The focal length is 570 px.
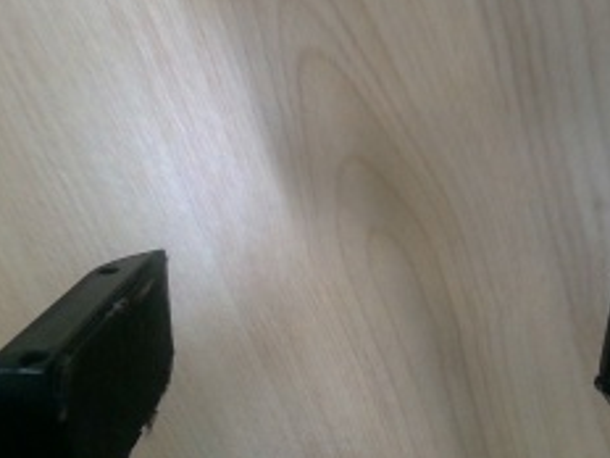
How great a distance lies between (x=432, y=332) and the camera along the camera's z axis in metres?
0.166

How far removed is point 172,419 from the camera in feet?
0.587

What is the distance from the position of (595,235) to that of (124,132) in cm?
13.3

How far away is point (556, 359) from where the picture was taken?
0.545ft

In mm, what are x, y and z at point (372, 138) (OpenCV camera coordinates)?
(18, -24, 155)

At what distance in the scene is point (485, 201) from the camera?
15.6 centimetres

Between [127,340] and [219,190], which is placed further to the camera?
[219,190]

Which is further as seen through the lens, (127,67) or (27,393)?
(127,67)

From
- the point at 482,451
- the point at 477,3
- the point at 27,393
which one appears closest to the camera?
the point at 27,393

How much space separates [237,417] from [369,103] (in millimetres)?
102

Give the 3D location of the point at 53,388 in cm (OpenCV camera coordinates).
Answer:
(-2.8, 1.8, 6.5)

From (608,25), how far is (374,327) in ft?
0.332

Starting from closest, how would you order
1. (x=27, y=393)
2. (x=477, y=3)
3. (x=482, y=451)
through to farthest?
(x=27, y=393)
(x=477, y=3)
(x=482, y=451)

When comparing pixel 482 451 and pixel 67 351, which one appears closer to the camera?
pixel 67 351

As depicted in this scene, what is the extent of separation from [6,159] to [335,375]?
0.112m

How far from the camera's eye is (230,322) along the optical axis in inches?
6.69

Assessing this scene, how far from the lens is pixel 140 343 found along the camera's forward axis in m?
0.089

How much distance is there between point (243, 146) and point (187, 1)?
0.039m

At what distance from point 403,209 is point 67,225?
0.096 metres

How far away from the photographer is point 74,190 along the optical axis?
6.46 inches

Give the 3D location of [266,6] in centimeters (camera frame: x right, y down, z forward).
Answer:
(-1.0, -5.6, 14.9)

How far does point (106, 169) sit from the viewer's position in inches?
6.38

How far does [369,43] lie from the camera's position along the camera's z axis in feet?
0.490
